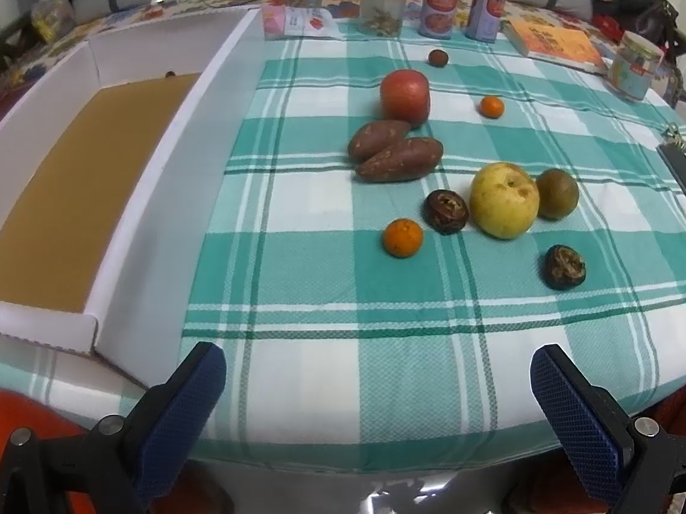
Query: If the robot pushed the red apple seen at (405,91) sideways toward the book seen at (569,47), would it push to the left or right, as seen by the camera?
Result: Right
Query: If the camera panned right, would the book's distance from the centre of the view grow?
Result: No
